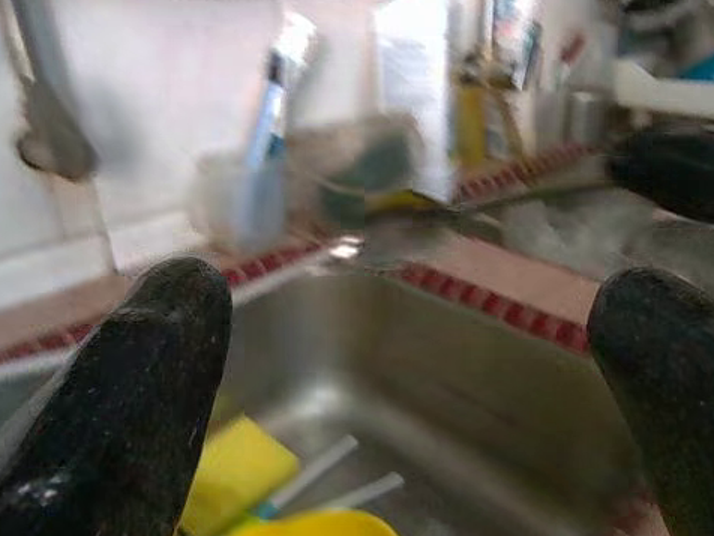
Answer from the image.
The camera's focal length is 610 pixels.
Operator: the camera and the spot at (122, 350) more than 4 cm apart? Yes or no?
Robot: Yes.
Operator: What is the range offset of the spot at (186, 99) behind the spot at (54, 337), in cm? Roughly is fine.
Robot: 9
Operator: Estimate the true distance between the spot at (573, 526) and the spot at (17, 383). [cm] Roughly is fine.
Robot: 37
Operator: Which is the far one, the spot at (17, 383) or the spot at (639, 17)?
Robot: spot at (639, 17)
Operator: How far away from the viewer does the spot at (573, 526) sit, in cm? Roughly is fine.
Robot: 41
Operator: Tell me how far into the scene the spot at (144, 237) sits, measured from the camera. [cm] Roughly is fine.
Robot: 50
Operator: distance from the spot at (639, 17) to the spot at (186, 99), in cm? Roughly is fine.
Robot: 65
